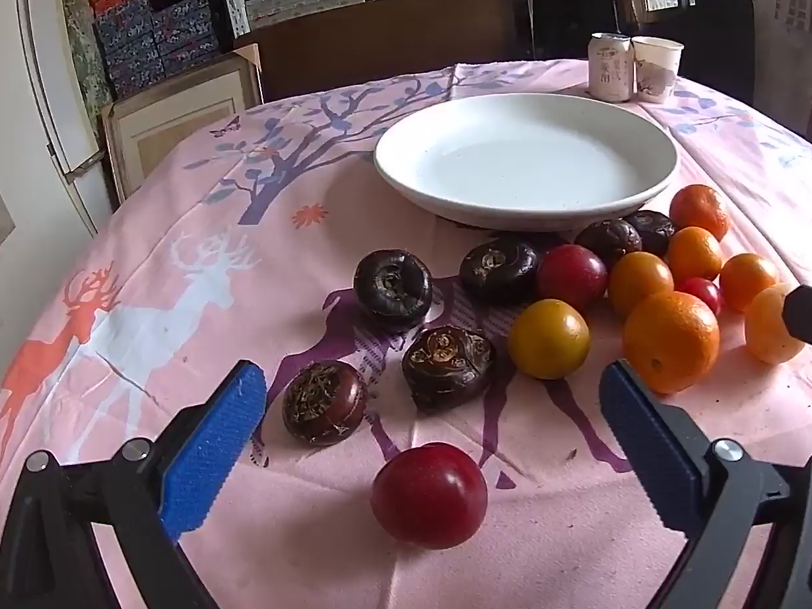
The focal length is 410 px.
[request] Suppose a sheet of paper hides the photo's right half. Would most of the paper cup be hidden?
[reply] Yes.
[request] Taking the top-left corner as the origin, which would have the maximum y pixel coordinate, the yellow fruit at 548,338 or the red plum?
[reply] The red plum.
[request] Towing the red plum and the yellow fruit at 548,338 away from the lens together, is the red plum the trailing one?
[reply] Yes.
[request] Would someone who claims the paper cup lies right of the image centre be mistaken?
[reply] No.
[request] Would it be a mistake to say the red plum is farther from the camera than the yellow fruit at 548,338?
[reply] Yes.
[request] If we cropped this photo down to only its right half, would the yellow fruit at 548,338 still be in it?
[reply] Yes.
